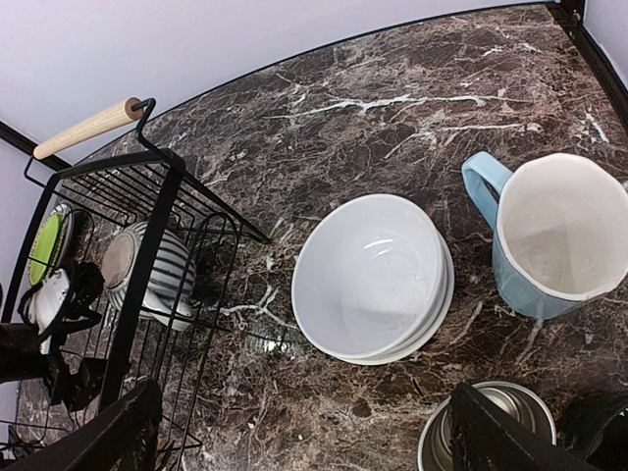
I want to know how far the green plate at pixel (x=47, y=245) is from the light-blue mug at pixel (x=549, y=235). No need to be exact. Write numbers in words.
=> seventy-nine centimetres
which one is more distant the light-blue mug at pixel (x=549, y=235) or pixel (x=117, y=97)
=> pixel (x=117, y=97)
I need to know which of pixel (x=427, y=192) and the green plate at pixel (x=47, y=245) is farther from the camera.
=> the green plate at pixel (x=47, y=245)
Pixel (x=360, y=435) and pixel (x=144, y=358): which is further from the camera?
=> pixel (x=144, y=358)
